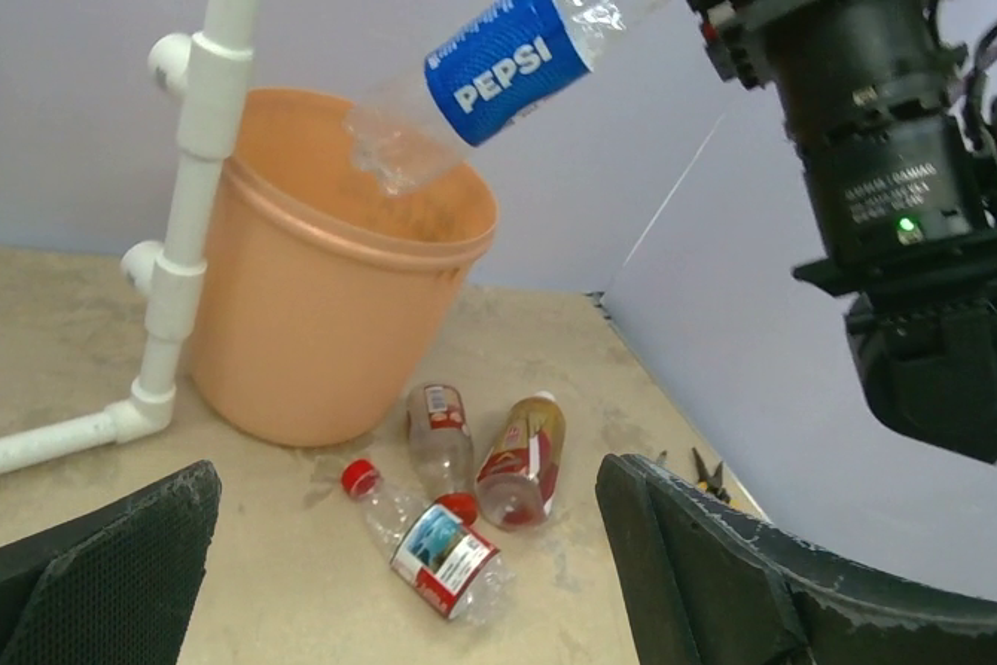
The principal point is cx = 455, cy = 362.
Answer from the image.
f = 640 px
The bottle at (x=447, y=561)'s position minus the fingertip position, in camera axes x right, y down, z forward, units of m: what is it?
(0.002, 0.131, 0.351)
